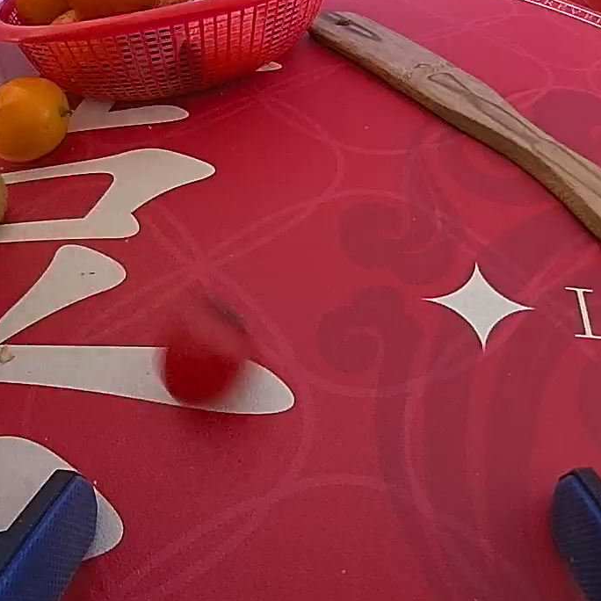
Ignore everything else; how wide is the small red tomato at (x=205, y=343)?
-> 27 mm
